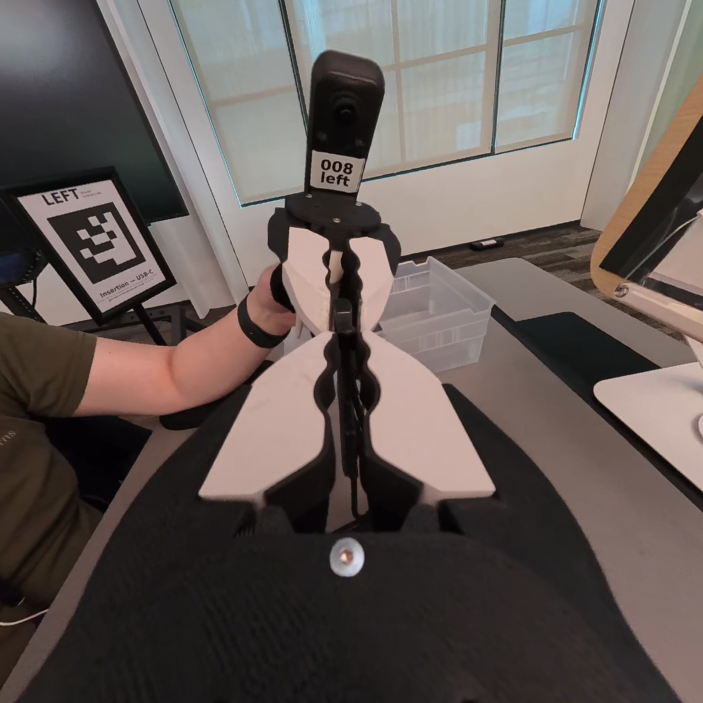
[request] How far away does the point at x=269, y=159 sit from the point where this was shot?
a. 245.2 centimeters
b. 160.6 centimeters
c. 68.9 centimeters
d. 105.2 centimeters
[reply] a. 245.2 centimeters
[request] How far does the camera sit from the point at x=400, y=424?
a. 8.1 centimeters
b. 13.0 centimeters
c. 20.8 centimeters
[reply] a. 8.1 centimeters
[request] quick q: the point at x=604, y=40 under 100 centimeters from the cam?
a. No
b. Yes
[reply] a. No
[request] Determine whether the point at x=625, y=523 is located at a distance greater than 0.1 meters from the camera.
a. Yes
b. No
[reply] a. Yes
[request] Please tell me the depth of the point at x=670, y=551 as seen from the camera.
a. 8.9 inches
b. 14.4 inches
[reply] a. 8.9 inches
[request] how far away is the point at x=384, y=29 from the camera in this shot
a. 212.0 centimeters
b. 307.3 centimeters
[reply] a. 212.0 centimeters
